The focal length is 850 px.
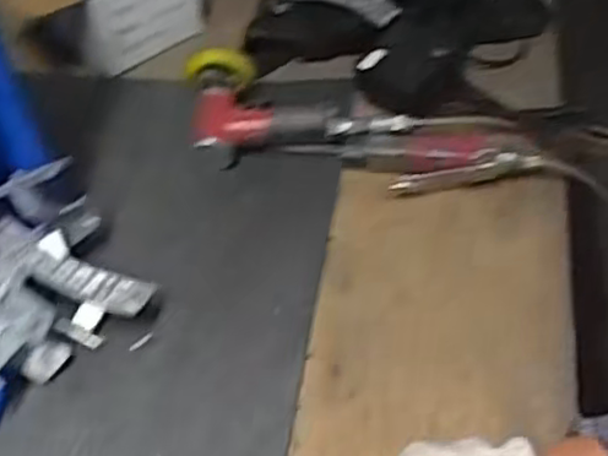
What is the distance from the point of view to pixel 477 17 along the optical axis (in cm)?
86.9

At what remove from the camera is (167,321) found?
691mm

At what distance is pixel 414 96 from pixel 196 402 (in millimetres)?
349

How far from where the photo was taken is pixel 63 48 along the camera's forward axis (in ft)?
3.02

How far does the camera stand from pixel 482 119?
77.8 centimetres

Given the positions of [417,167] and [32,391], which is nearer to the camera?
[32,391]

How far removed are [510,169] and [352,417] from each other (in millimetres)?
265

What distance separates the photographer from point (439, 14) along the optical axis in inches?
34.68

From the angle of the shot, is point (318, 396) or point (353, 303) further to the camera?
point (353, 303)

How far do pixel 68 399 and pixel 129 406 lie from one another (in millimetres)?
51

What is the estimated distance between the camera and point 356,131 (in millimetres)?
780

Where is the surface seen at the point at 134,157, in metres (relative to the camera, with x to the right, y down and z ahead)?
(-0.163, -0.068, 0.810)

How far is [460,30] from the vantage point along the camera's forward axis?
33.97 inches

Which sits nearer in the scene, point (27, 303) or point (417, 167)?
point (27, 303)

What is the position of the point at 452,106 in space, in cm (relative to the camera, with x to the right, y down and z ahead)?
(13.8, -11.3, 79.2)

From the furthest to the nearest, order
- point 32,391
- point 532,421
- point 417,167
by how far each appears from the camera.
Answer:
point 417,167, point 32,391, point 532,421

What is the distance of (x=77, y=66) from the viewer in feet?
3.13

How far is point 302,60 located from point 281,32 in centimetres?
3.7

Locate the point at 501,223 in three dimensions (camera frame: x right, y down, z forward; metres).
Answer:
(0.168, -0.004, 0.726)

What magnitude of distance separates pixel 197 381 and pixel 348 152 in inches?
10.02

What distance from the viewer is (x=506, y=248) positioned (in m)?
0.71

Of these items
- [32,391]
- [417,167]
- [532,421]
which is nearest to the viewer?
[532,421]

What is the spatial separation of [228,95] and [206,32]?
0.679 feet
